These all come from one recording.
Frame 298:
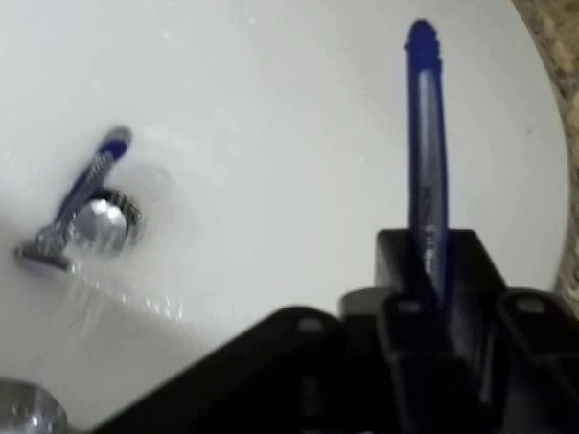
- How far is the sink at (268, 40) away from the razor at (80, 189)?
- Approximately 12.8cm
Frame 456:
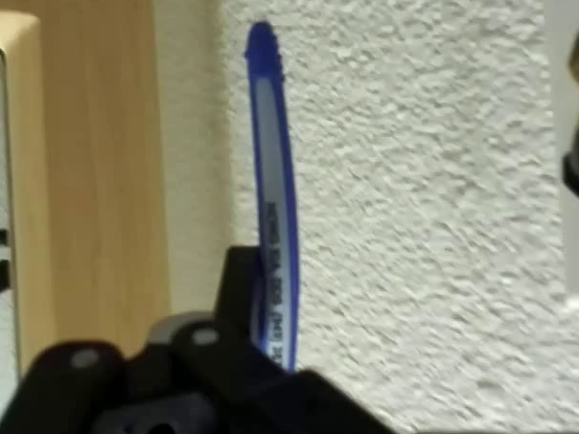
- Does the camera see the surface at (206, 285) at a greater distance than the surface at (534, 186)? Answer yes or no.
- Yes
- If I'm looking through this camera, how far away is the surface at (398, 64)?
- Approximately 26.9cm
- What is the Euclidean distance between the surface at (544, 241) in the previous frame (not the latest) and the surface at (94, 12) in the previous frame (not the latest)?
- Approximately 24.6cm
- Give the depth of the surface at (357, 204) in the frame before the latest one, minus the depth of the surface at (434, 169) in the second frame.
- 12.0cm
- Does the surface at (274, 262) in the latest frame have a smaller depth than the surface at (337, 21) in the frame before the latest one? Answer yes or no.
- Yes
